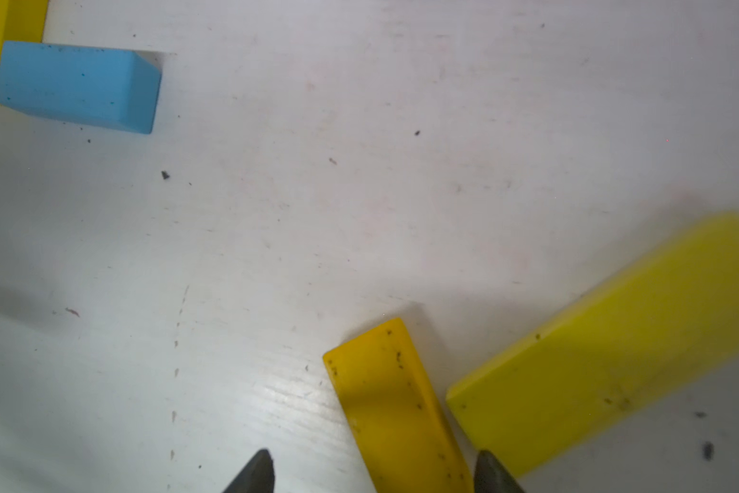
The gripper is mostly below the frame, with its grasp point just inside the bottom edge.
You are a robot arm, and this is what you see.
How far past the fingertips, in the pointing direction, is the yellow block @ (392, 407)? 0.014 m.
